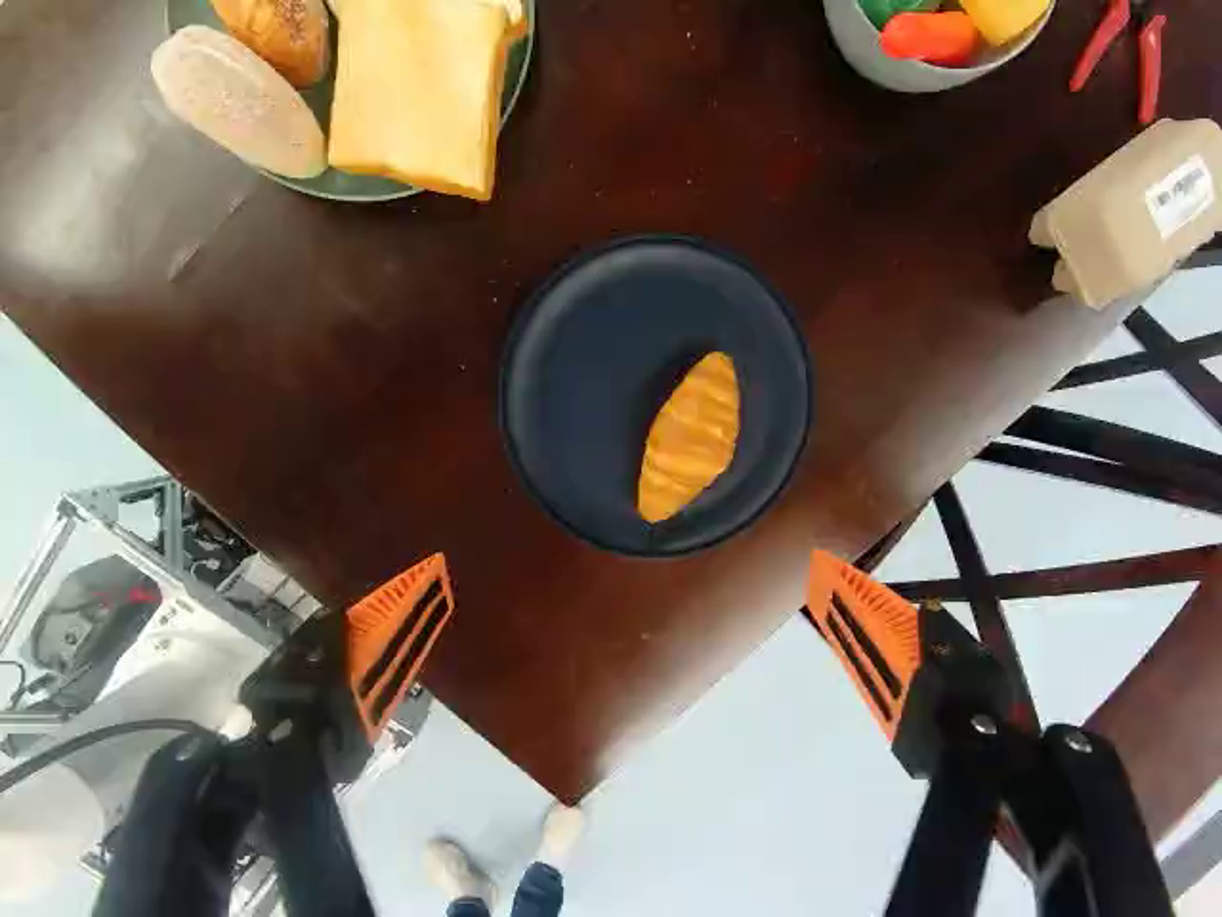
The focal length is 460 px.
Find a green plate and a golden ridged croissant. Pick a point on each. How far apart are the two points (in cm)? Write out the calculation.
Green plate: pixel (337, 186), depth ≈ 33.0 cm
Golden ridged croissant: pixel (694, 434), depth ≈ 35.0 cm
Difference across the image ≈ 32.1 cm
Depth difference = 35.0 - 33.0 = 2.0 cm
Total distance = sqrt(difference across the image^2 + depth difference^2) = sqrt(32.1^2 + 2.0^2) = 32.2 cm
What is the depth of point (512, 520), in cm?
39.6
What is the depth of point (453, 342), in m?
0.368
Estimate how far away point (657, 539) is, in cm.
39.5
